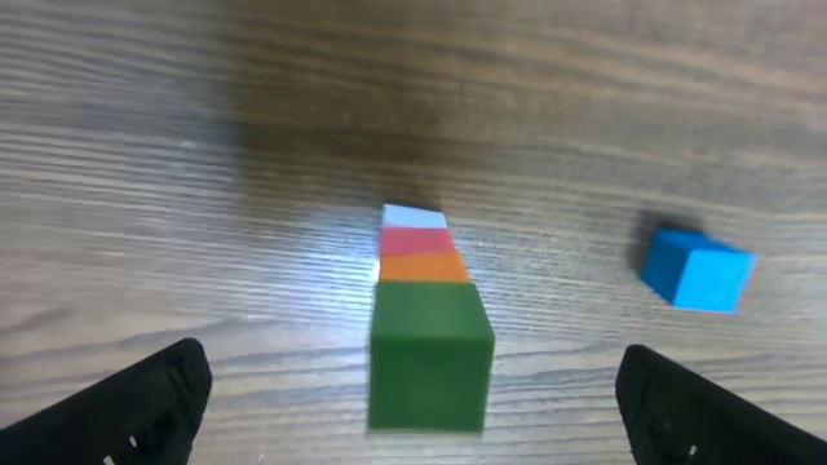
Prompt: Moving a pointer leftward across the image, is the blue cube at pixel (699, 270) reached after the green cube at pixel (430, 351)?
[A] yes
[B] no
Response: B

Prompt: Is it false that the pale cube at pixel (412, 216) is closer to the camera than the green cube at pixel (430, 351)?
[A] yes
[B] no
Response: A

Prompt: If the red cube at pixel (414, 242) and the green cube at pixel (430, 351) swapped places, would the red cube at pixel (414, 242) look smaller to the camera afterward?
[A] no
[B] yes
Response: A

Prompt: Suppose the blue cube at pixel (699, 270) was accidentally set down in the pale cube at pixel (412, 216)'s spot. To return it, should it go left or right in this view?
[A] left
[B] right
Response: B

